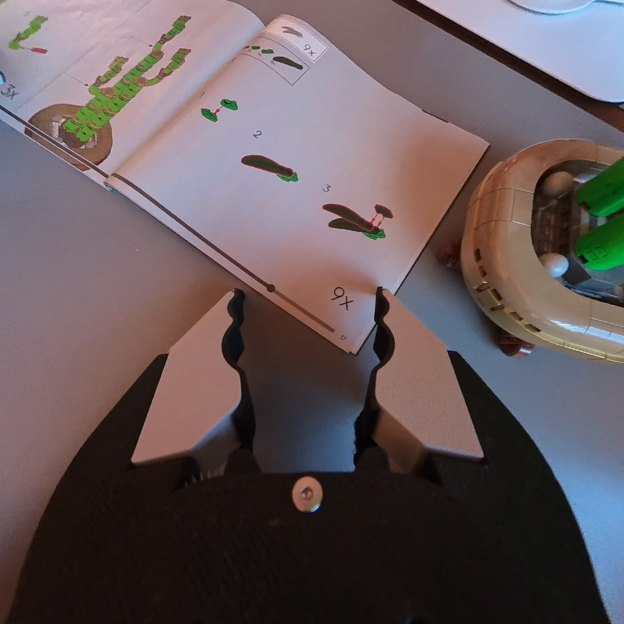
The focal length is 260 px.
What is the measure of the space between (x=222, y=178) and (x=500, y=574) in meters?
0.197

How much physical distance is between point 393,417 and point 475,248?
8.7 cm

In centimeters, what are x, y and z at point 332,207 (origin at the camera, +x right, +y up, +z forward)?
(1.3, 6.7, 16.7)

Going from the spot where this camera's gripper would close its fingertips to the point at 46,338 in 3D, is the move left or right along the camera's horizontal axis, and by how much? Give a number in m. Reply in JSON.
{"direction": "left", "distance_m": 0.147}

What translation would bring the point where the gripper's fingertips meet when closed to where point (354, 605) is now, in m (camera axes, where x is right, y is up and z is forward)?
(0.008, -0.056, -0.115)

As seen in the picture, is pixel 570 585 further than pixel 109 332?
No

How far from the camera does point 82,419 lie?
0.136 meters

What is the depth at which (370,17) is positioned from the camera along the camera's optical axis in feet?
0.689

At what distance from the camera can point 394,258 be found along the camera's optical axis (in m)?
0.160

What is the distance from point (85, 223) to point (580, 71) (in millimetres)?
361

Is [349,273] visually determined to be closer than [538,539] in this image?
No

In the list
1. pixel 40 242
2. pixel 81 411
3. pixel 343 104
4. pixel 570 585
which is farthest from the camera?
pixel 343 104

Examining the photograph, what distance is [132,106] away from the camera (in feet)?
0.602

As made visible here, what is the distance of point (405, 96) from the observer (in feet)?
0.625

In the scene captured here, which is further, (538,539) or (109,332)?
(109,332)

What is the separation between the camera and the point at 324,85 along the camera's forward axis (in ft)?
0.614

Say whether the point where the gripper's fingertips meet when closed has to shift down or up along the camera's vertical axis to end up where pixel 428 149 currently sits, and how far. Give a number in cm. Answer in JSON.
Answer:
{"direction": "up", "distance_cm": 9.8}

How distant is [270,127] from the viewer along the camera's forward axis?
175mm

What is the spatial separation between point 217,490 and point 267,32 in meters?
0.265

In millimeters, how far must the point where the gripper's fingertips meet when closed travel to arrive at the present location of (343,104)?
141

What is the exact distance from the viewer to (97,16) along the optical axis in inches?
8.16

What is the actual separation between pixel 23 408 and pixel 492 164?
314mm

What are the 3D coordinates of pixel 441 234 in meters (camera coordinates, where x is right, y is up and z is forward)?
(0.081, 0.049, 0.164)

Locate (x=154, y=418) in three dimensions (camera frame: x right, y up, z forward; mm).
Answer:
(-41, -28, 68)

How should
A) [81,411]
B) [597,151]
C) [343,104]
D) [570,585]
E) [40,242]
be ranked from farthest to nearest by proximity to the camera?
1. [343,104]
2. [40,242]
3. [81,411]
4. [597,151]
5. [570,585]

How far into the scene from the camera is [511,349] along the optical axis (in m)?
0.137

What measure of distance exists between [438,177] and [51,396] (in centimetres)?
26.2
